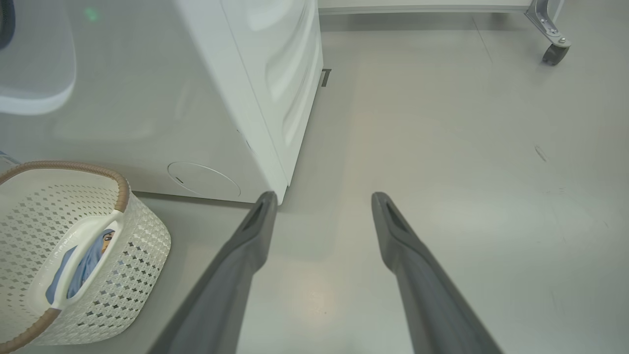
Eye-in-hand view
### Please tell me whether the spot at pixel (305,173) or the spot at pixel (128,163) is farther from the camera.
The spot at pixel (305,173) is more distant.

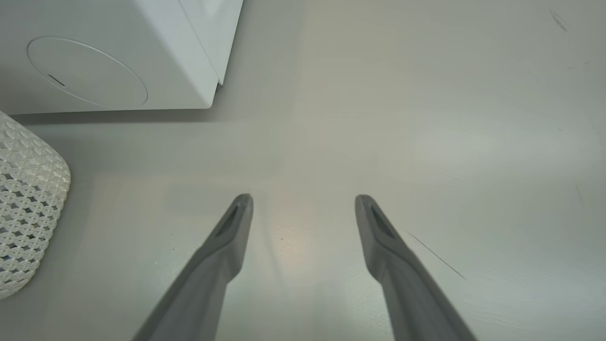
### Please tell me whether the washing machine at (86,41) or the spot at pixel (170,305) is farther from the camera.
The washing machine at (86,41) is more distant.

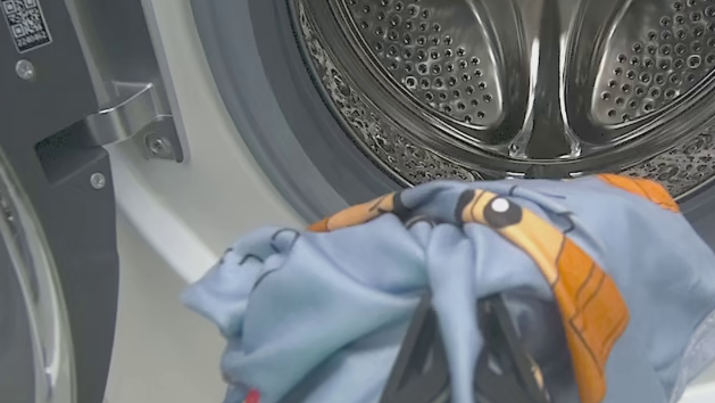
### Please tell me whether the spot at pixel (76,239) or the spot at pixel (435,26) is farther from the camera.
The spot at pixel (435,26) is more distant.

